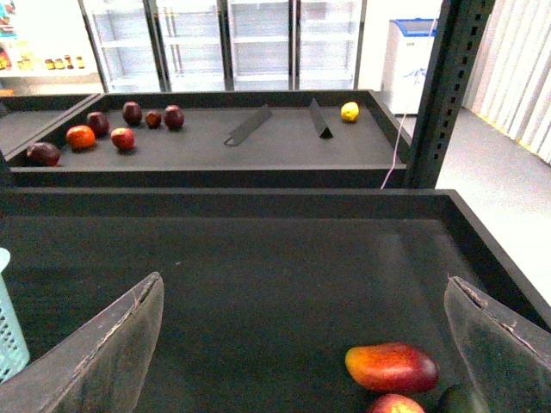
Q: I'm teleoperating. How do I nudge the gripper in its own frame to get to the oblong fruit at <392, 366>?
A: right 148 millimeters, then down 342 millimeters, then forward 217 millimeters
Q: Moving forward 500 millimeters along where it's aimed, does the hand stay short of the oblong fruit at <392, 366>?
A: nope
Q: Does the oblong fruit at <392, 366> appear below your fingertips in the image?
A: yep
